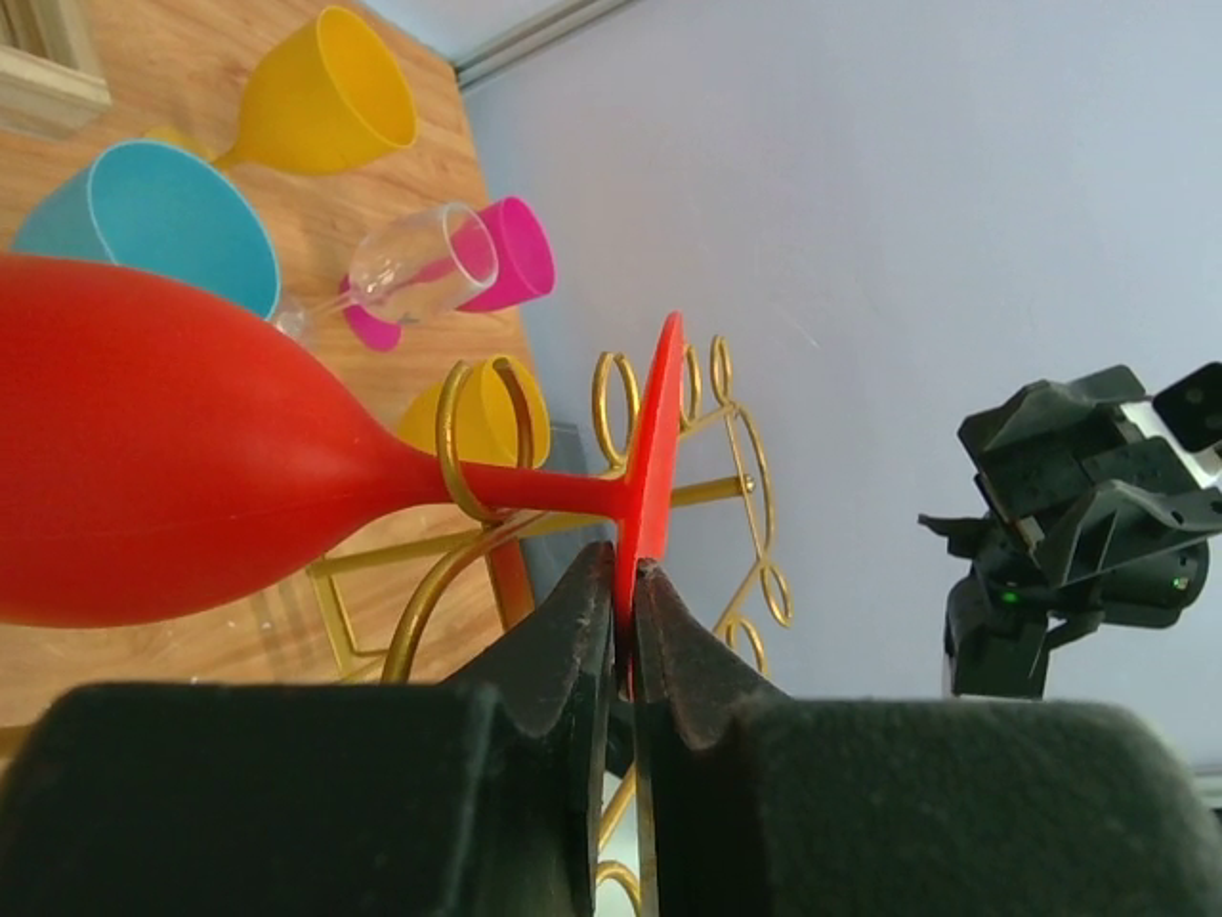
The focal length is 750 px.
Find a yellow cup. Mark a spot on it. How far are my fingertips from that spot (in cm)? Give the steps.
Where the fingertips would meet: pixel (619, 558), depth ≈ 14.9 cm
Yellow cup: pixel (329, 106), depth ≈ 42.4 cm
Forward = object depth - fingertip depth = 42.4 - 14.9 = 27.5 cm
Right of the fingertips ≈ -16.8 cm
Down from the fingertips ≈ -22.5 cm
Straight-line distance = √(forward² + right² + down²) = √(27.5² + (-16.8)² + (-22.5)²) = 39.3 cm
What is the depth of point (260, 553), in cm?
13.8
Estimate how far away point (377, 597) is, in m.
0.583
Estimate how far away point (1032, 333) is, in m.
0.772
